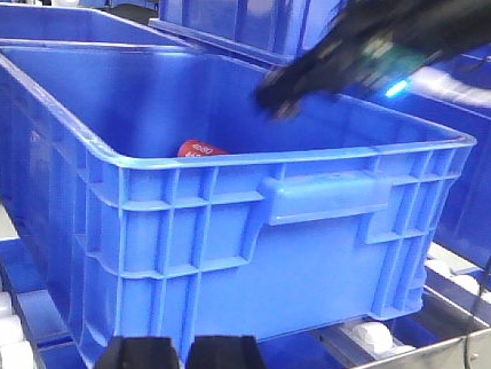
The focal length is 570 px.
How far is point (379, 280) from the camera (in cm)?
48.8
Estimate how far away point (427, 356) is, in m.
0.454
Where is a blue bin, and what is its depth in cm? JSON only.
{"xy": [301, 230], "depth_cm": 41.8}
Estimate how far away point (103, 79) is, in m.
0.703
